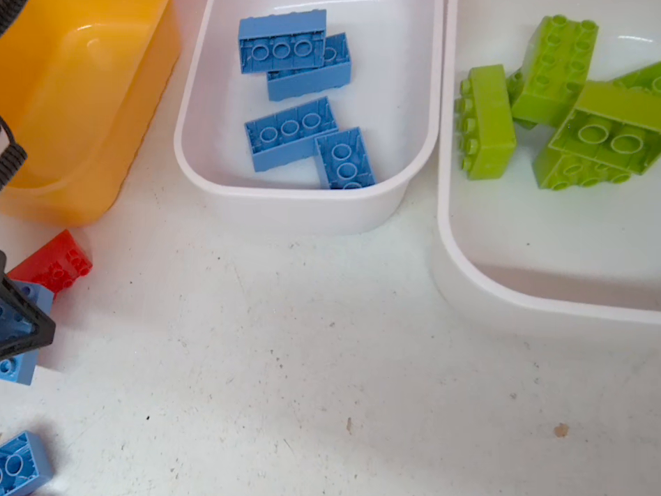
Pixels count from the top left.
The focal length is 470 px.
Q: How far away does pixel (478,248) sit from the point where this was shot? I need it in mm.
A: 352
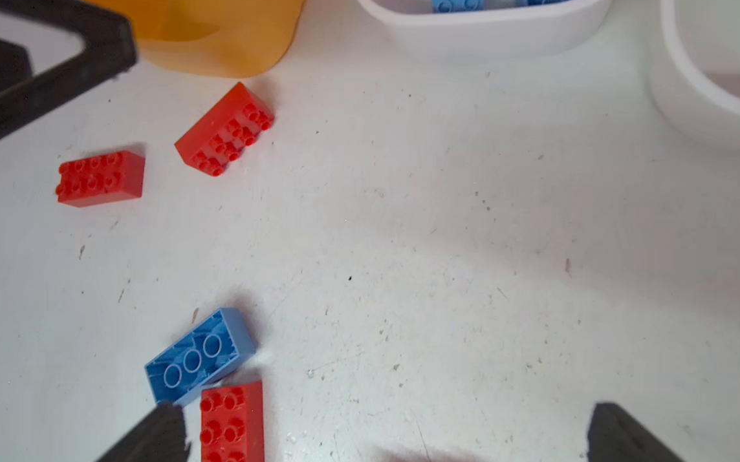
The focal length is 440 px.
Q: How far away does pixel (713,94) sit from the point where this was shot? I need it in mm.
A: 176
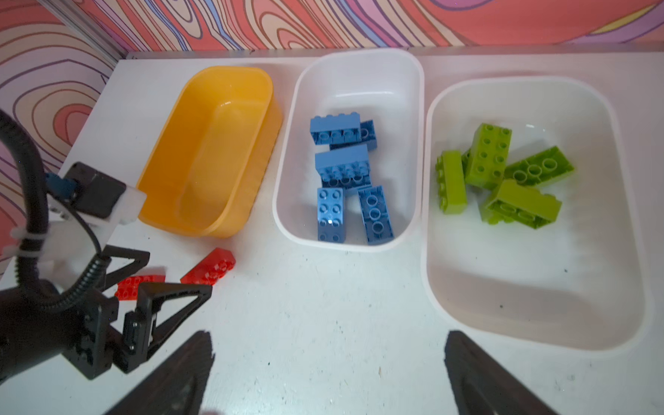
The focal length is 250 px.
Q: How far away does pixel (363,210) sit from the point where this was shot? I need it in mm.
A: 315
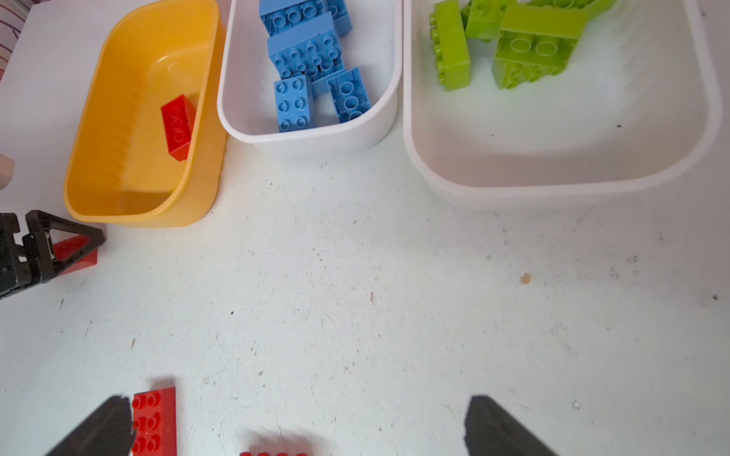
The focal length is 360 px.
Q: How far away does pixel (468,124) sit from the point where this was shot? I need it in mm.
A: 321
